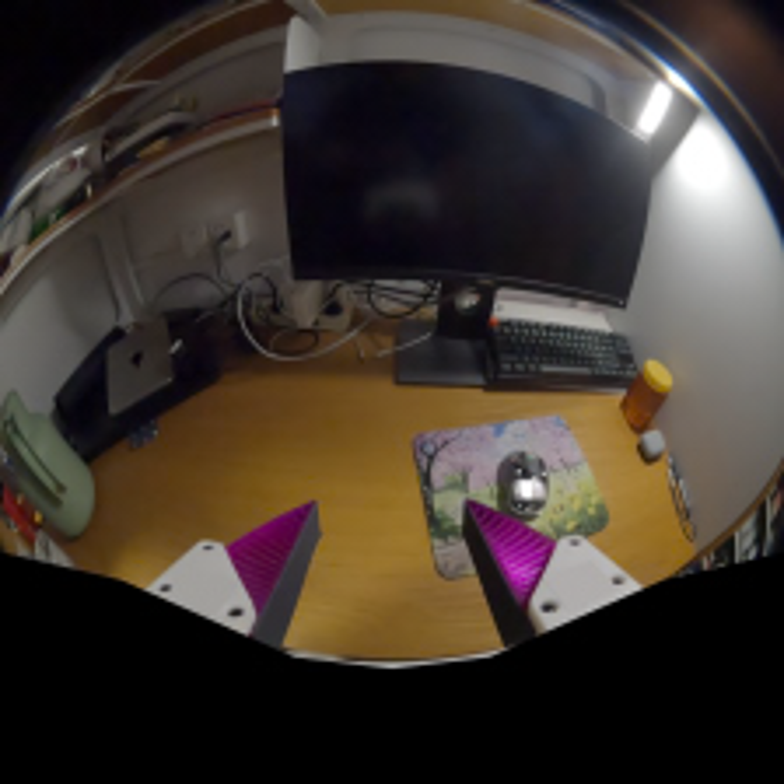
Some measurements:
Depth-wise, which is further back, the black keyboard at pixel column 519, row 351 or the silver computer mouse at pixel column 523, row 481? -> The black keyboard is further.
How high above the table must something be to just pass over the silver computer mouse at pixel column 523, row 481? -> Its top is 0.043 metres up.
